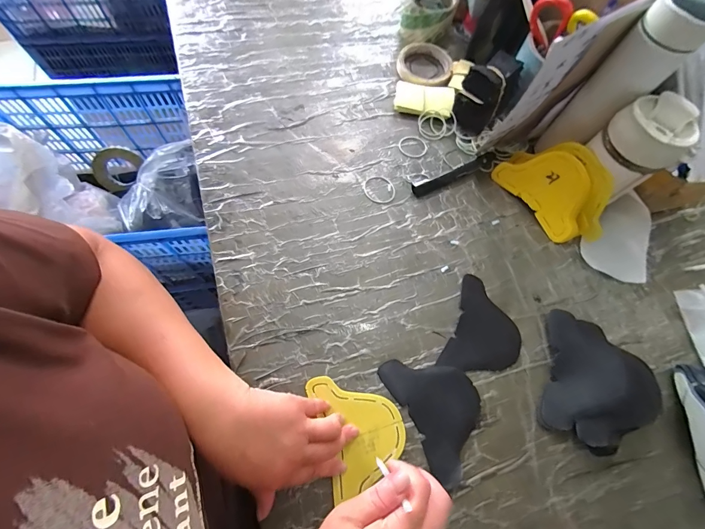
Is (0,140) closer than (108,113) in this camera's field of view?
Yes

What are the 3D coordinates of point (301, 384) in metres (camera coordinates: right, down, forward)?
(-0.058, 0.137, 0.382)

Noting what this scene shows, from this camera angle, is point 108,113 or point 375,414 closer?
point 375,414

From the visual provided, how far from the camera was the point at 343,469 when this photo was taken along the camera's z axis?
13.73 inches

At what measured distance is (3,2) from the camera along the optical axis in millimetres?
1018

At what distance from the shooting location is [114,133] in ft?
2.817

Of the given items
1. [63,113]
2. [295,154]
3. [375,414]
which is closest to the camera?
[375,414]

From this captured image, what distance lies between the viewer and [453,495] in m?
0.355

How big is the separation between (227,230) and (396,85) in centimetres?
36.3

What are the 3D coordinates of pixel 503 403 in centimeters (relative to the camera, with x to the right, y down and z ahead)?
(17.7, 16.2, 39.3)

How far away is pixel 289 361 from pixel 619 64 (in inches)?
19.85

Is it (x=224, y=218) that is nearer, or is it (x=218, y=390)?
(x=218, y=390)

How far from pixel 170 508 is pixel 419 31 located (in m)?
0.709

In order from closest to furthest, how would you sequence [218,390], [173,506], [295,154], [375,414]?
[173,506]
[218,390]
[375,414]
[295,154]

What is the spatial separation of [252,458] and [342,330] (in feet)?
0.548

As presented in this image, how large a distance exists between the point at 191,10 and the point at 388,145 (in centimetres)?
42.9

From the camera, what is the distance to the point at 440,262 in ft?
1.497

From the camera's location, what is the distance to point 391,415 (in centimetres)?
37.6

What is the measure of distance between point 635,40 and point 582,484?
0.480 meters

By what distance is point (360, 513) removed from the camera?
0.241 m

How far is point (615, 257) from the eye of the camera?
462 mm

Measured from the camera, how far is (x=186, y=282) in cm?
88.1

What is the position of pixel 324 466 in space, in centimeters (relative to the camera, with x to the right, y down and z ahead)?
(-2.8, 20.1, 33.5)
